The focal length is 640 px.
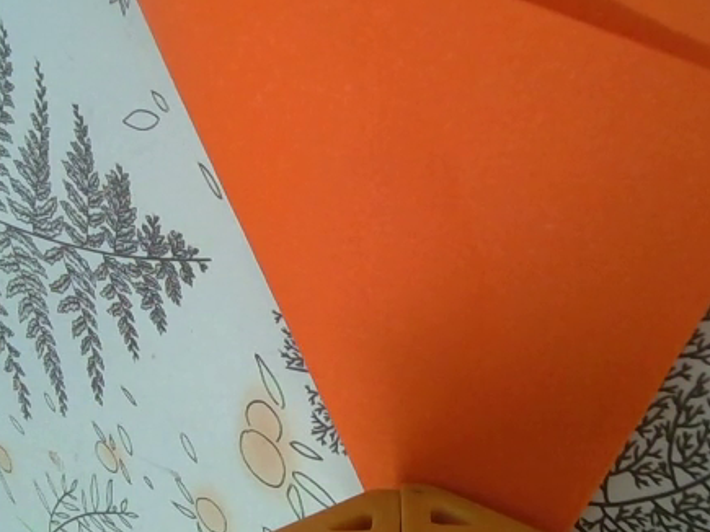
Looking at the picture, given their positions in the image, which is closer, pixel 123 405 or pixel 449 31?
pixel 449 31

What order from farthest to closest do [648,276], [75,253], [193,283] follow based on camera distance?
[75,253] > [193,283] > [648,276]

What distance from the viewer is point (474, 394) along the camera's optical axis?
0.252ft

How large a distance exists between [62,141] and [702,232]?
112 mm

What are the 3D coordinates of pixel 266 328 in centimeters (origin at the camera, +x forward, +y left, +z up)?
(10.2, 1.4, -1.0)

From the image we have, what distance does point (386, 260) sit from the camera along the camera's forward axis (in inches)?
3.15

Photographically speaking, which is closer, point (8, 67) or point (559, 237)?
point (559, 237)

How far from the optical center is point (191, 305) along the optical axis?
0.113 meters

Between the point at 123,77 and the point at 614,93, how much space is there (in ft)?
0.267

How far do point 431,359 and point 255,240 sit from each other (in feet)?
0.109

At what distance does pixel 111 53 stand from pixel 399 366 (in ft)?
0.235

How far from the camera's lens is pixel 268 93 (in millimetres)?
85

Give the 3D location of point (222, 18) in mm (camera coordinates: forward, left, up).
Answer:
(88, 17, 33)

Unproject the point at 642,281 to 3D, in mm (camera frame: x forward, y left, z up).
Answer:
(62, -29, -2)

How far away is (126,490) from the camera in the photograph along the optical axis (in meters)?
0.143

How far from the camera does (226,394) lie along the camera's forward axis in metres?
0.113

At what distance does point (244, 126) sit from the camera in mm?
90

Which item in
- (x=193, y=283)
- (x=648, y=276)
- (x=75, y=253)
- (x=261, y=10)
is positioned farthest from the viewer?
(x=75, y=253)

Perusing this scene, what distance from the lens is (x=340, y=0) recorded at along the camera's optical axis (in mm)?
76

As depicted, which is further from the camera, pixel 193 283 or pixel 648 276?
pixel 193 283

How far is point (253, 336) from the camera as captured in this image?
105 mm

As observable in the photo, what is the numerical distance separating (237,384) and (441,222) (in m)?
0.053
